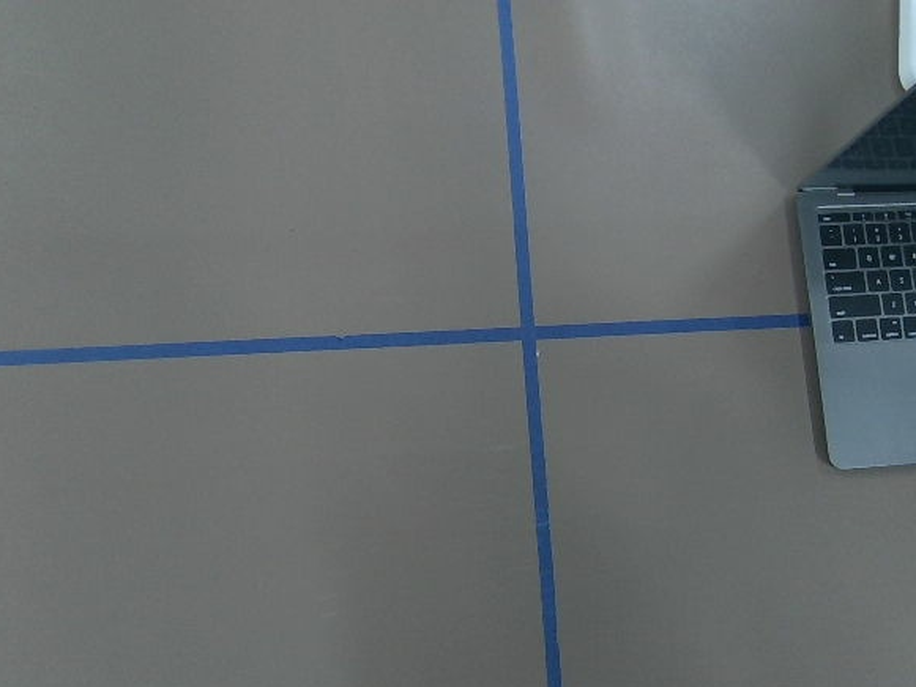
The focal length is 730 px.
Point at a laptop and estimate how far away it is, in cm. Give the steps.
Location: (894, 213)
Edge pixels: (893, 107), (893, 464)
Apparent size = 464 − 107 = 357 px
Physical size ≈ 25.4 cm
Depth = focal length × physical size / apparent size = 730 × 25.4 / 357 = 51.9 cm
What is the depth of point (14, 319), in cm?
49.5
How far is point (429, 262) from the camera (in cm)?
53.0
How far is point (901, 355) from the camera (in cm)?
55.5
